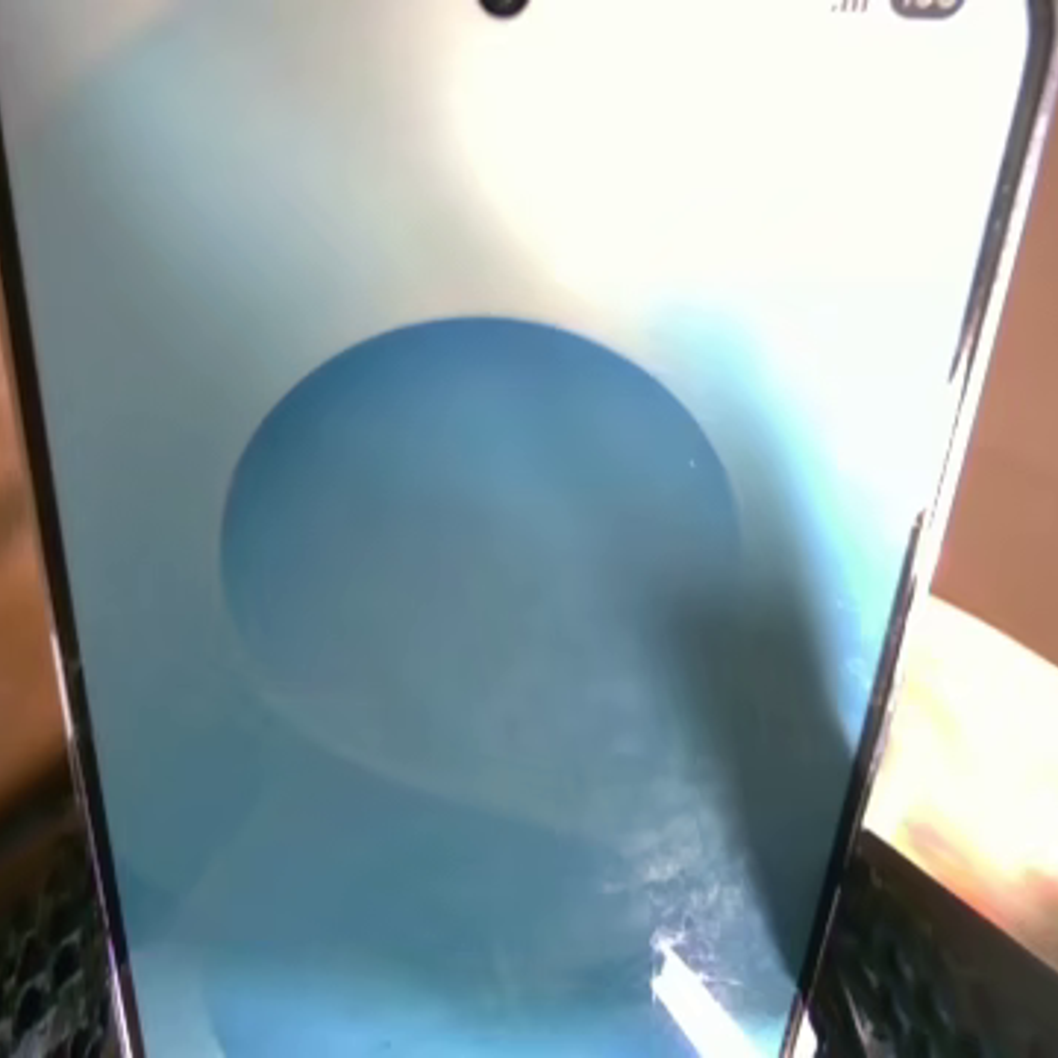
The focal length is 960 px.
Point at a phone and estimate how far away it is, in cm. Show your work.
Location: (504, 280)
Edges: (42, 529), (938, 529)
Size in the image = 938 - 42 = 896 px
Physical size ~ 7.0 cm
Distance from the camera = focal length * physical size / size in the image = 960 * 7.0 / 896 = 7.5 cm
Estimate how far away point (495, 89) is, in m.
0.064
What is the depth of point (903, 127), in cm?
6.4
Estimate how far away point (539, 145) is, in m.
0.065
